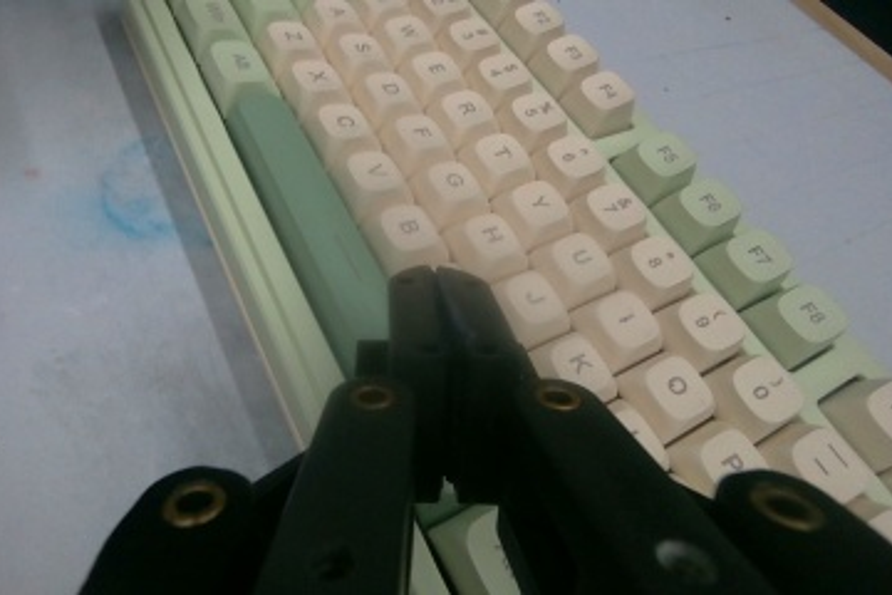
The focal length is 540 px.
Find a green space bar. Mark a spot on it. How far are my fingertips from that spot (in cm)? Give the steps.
Where the fingertips would meet: at (433, 328), depth ≈ 11.2 cm
Green space bar: at (323, 244), depth ≈ 12.5 cm
Ahead = object depth - fingertip depth = 12.5 - 11.2 = 1.3 cm
Right of the fingertips ≈ -2.4 cm
Down from the fingertips ≈ -1.9 cm
Total distance = sqrt(ahead^2 + right^2 + down^2) = sqrt(1.3^2 + (-2.4)^2 + (-1.9)^2) = 3.3 cm
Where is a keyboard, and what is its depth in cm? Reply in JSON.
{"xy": [405, 132], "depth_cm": 14.8}
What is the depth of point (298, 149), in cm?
14.0
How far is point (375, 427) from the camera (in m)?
0.067
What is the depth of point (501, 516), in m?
0.079
